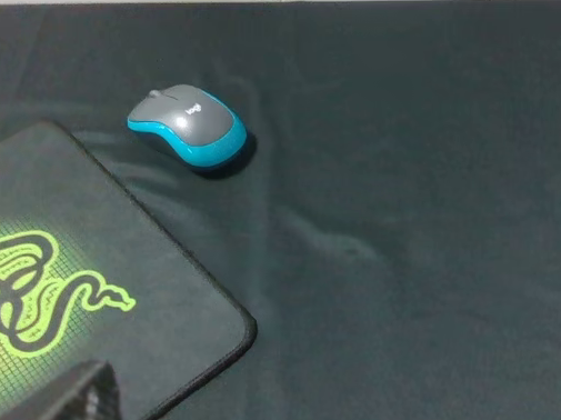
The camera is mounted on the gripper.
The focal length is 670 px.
i need the depth for the mouse
0.464 metres.
